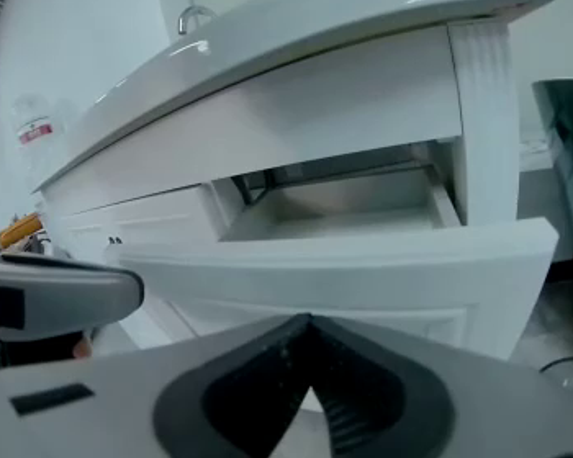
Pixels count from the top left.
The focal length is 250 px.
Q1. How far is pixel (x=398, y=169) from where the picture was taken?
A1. Around 11.3 inches.

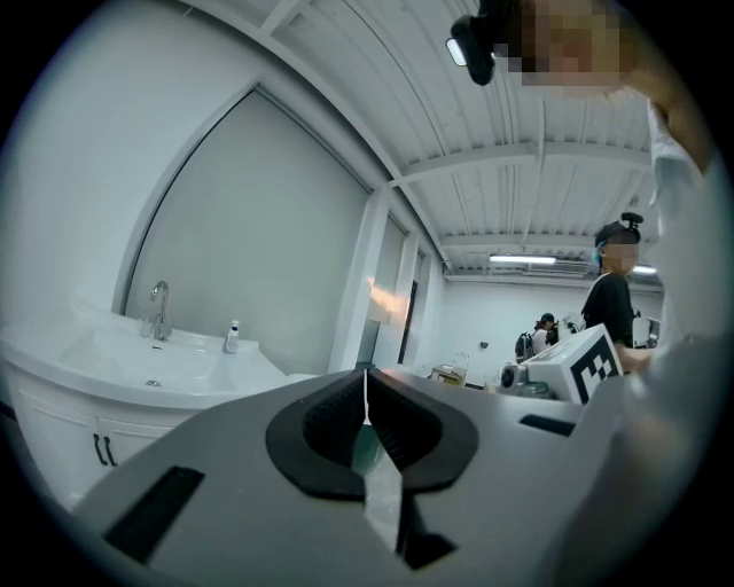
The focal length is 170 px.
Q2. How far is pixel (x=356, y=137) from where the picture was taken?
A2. Around 52.2 inches.

